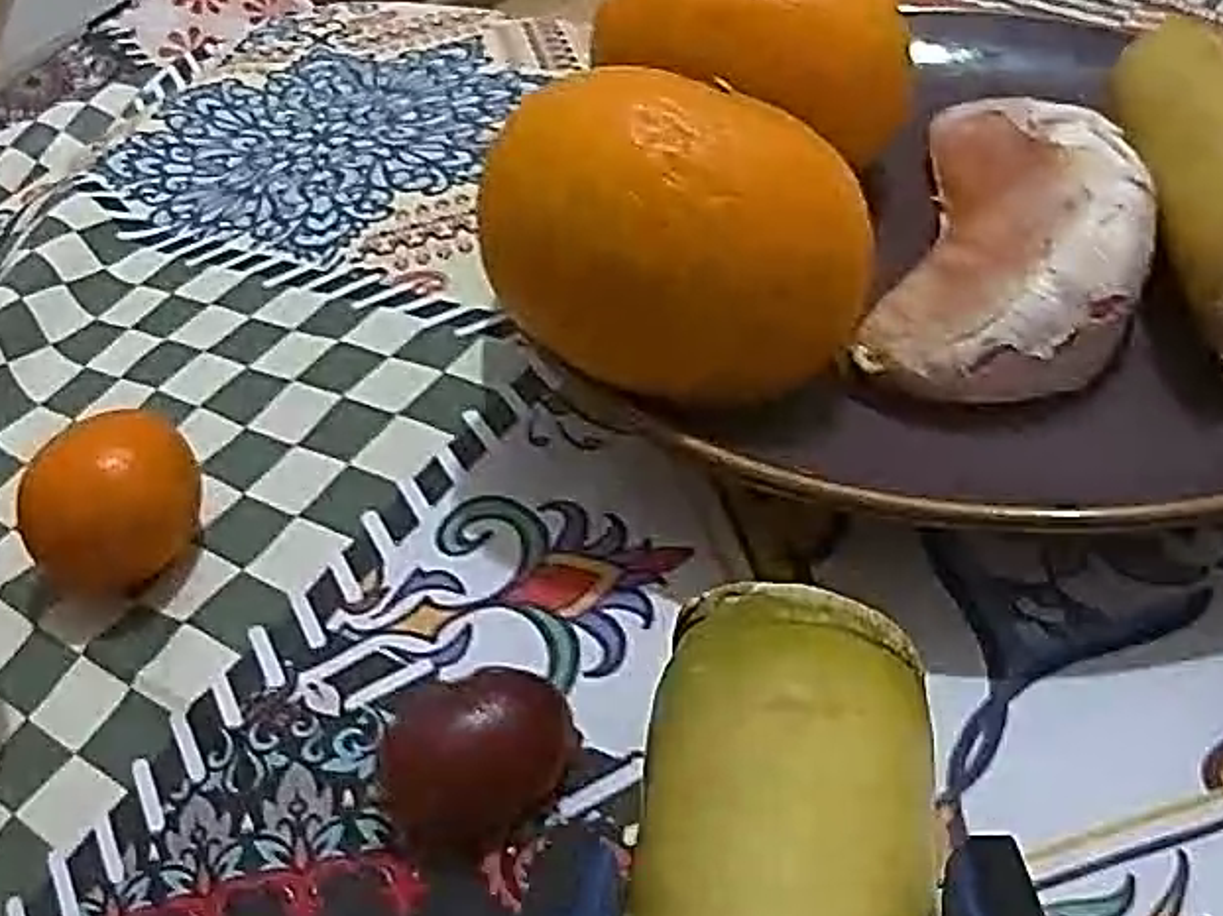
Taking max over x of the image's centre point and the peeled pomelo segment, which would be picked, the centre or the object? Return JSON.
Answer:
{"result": "the object"}
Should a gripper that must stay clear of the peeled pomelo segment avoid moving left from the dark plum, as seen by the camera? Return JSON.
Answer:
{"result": "no"}
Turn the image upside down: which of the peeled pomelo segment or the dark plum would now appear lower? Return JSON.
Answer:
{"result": "the peeled pomelo segment"}
